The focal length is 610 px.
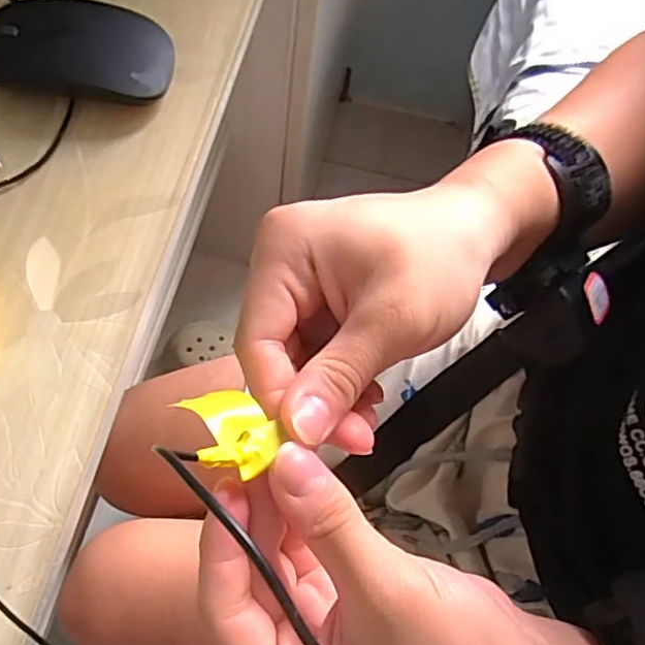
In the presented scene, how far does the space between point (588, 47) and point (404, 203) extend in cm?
59.4

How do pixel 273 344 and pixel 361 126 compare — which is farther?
pixel 361 126

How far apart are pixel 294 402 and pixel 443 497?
22.6 cm

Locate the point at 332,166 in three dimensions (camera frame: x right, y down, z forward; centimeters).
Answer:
(0.7, -29.2, 130.3)

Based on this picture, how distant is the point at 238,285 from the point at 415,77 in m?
0.581

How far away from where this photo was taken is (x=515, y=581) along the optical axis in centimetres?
36.3

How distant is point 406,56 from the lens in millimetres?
1284

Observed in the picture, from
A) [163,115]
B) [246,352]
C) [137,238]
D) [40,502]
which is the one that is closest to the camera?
[246,352]

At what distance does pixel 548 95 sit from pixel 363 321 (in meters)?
0.592

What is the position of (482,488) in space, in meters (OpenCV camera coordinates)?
(0.101, 0.111, 0.399)

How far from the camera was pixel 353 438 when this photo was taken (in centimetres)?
21.9

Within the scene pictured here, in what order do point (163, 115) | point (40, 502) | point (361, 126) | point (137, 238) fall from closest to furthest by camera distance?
1. point (40, 502)
2. point (137, 238)
3. point (163, 115)
4. point (361, 126)

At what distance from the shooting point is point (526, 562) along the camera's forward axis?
36.7cm

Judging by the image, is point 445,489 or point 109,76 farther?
point 445,489

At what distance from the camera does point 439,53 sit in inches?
50.96

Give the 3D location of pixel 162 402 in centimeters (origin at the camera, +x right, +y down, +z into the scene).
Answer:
(-12.8, 6.6, 46.5)

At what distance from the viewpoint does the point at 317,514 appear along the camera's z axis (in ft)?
0.619

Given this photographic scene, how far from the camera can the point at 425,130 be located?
54.20 inches

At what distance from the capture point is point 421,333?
0.218 m

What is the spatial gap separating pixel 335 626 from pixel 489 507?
0.737ft

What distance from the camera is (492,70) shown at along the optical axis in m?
0.836

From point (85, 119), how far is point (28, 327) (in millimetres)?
128

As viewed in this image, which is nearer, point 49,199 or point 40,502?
point 40,502
